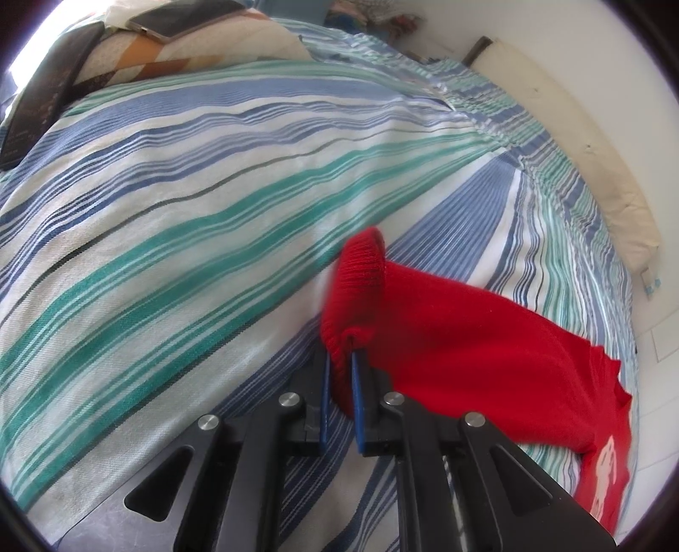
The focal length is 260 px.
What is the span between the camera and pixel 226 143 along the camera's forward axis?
0.11m

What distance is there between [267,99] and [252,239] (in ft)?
0.43

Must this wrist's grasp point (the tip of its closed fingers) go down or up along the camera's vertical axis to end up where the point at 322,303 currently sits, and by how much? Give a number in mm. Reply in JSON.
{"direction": "up", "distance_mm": 26}

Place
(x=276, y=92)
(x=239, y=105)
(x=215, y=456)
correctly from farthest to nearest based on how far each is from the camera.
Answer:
(x=276, y=92) → (x=239, y=105) → (x=215, y=456)

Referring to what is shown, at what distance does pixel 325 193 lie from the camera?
12.5 centimetres

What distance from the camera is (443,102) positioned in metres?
0.45

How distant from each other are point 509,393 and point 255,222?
0.14 metres

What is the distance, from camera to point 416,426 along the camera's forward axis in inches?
2.40

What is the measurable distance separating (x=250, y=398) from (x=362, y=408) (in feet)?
0.11

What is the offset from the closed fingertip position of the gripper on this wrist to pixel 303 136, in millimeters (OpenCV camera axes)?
(-19, -125, 13)

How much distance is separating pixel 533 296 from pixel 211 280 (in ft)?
0.74

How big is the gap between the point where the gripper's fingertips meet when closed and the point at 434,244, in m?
0.08

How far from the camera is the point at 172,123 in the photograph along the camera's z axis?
0.349 ft

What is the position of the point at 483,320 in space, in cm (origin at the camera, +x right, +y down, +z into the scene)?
(7.6, 2.0, 11.8)

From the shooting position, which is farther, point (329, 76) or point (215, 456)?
point (329, 76)

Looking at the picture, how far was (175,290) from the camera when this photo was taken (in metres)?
0.07

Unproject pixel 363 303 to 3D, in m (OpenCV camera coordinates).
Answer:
(0.011, 0.008, 0.100)

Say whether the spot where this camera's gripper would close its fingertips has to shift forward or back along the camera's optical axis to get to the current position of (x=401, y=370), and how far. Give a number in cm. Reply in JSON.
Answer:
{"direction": "back", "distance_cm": 3.1}

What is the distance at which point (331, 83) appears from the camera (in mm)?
221

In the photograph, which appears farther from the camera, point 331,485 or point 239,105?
point 239,105

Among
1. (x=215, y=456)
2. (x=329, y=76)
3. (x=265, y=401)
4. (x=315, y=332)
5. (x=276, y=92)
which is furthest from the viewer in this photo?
(x=329, y=76)

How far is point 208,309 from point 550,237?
423 millimetres

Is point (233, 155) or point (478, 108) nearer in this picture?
point (233, 155)

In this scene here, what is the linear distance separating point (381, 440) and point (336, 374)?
0.03m

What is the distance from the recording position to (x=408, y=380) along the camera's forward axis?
9.8 centimetres

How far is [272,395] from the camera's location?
0.08m

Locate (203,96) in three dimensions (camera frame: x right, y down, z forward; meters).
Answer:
(-0.091, -0.128, 0.130)
